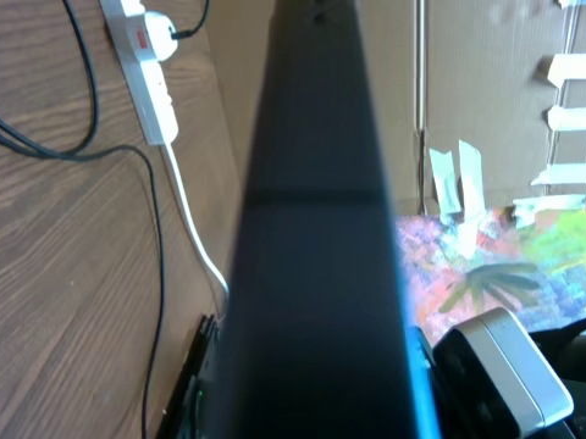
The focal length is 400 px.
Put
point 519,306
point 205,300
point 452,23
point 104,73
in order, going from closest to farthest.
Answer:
point 104,73 → point 205,300 → point 452,23 → point 519,306

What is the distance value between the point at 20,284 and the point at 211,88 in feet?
1.96

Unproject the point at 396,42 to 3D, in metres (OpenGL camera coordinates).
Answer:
(0.216, 0.371, -0.813)

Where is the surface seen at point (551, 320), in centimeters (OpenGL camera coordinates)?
(75.1, -29.3, -109.8)

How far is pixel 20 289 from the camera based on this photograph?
30.0 cm

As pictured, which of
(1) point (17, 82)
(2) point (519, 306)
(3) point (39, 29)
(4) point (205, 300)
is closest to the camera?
(1) point (17, 82)

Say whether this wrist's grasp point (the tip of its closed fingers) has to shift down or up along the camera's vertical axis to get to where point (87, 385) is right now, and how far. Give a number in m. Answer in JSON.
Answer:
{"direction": "down", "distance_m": 0.113}

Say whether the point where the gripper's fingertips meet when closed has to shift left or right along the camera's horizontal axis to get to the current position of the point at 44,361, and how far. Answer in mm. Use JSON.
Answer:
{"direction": "left", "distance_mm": 195}

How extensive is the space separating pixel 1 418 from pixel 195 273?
363 millimetres

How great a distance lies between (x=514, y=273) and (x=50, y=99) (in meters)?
1.09

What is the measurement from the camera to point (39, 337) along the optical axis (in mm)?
312

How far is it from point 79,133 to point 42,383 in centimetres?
21.9

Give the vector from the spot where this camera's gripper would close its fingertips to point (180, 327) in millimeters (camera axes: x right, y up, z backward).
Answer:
(-159, -114, -458)

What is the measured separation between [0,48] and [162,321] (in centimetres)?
33.0

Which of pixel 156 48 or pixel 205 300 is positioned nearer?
pixel 156 48

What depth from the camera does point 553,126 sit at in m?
0.87

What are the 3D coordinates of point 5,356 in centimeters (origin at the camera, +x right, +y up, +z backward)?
(-19.6, -9.4, -28.2)

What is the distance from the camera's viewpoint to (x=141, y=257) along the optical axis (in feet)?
1.55

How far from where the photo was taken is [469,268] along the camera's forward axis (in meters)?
1.04

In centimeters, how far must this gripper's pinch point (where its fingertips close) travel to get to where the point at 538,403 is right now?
9.0

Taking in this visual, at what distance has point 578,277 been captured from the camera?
103.5cm

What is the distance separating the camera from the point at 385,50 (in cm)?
82.1

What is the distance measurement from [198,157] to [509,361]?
0.63 metres

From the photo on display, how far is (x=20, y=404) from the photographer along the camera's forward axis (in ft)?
0.95

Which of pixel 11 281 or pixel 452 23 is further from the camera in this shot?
pixel 452 23

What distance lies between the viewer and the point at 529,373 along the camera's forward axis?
0.439ft
